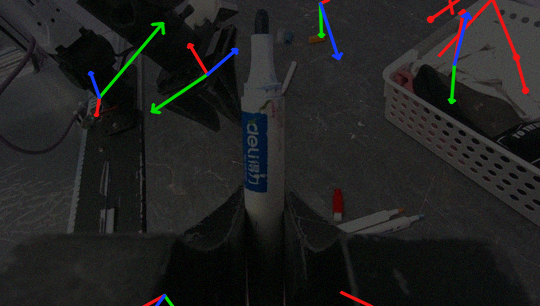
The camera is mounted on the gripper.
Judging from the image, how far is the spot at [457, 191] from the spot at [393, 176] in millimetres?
Approximately 72 millimeters.
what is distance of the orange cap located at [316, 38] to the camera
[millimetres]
Approximately 526 millimeters.
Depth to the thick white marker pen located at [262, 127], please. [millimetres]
Approximately 89 millimeters.
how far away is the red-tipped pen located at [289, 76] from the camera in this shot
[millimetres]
Approximately 490 millimeters.
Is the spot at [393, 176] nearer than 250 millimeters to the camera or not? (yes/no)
No.
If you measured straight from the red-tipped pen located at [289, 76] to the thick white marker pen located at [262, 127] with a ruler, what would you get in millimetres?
Approximately 423 millimeters.
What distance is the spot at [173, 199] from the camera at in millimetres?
Approximately 414 millimeters.
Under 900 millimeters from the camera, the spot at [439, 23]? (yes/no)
Yes.
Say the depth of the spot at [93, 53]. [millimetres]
Approximately 461 millimeters.
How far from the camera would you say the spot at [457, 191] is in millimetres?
Approximately 329 millimeters.
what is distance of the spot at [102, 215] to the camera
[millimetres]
Approximately 424 millimeters.
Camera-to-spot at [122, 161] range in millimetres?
Approximately 478 millimeters.
